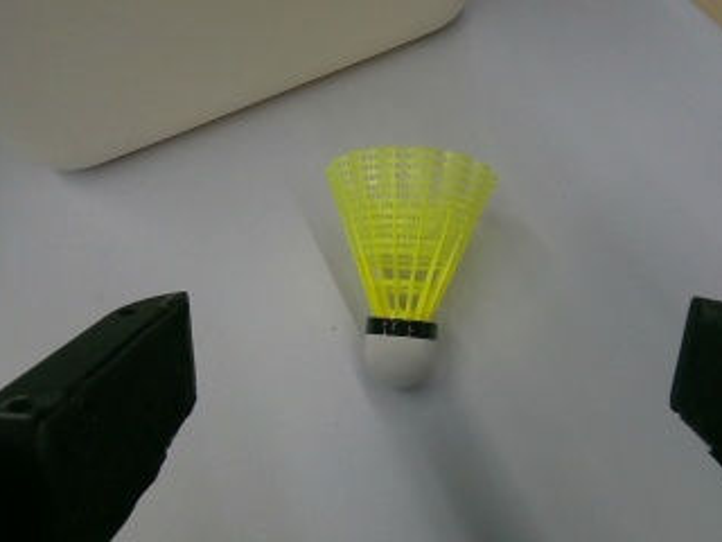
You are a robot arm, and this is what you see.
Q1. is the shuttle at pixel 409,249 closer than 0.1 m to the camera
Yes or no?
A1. no

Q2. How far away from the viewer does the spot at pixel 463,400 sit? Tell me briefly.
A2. Looks like 0.18 m.

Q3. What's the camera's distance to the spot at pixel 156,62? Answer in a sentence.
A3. It's 0.20 m away.

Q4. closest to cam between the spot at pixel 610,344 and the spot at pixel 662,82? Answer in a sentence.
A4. It's the spot at pixel 610,344.

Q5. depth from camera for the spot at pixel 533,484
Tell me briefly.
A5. Around 0.17 m.

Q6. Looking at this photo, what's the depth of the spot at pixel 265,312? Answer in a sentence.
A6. I'd estimate 0.21 m.

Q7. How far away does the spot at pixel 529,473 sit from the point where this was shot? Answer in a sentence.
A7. The spot at pixel 529,473 sits about 0.17 m away.

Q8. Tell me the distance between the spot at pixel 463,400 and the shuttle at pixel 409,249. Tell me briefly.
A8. 0.06 m

